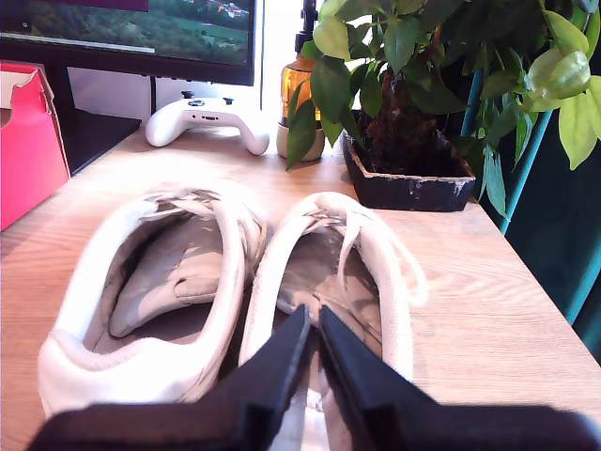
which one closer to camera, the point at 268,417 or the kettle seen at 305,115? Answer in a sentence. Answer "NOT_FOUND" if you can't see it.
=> NOT_FOUND
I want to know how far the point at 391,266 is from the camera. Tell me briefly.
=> Somewhere near 224 millimeters.
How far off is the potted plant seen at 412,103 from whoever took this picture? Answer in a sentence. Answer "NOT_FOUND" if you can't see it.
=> It's roughly 456 millimeters from the lens.
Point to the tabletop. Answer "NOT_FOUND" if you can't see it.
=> 489,310
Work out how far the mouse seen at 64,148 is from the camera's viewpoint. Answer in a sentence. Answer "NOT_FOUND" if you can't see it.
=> NOT_FOUND
